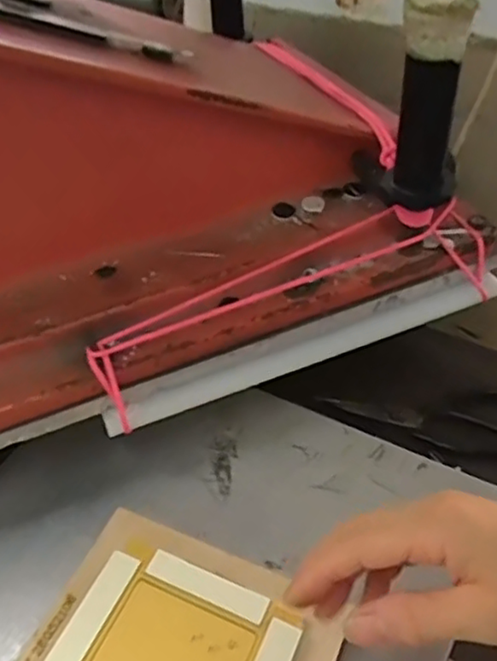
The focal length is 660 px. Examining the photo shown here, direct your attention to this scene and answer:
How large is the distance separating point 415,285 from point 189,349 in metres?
0.175

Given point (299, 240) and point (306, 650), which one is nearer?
point (306, 650)

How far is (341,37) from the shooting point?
0.685m

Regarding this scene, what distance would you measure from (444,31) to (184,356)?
24.7 cm

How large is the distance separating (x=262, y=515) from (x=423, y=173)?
0.253 meters

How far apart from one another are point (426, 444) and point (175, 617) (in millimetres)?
235

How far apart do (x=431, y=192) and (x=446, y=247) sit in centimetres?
5.4

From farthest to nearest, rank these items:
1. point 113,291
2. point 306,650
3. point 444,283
point 444,283, point 113,291, point 306,650

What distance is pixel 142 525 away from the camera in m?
0.415

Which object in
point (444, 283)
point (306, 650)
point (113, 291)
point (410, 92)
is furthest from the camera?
point (444, 283)

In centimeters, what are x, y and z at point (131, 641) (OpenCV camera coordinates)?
(-6.4, 17.0, 36.1)

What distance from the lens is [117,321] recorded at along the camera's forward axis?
432mm

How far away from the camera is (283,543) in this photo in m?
0.427

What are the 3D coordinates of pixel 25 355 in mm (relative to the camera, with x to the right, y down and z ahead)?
(-141, 16, 411)

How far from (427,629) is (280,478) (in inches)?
7.19

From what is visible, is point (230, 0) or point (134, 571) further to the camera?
point (230, 0)

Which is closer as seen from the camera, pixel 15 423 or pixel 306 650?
pixel 306 650

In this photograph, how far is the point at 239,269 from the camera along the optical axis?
0.454m

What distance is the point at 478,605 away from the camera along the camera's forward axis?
28.7 centimetres

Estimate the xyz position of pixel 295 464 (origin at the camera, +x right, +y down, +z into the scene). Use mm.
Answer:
(33, 95, 470)

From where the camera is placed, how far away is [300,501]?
0.450m

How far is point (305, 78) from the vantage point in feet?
1.786

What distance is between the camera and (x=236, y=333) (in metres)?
0.442
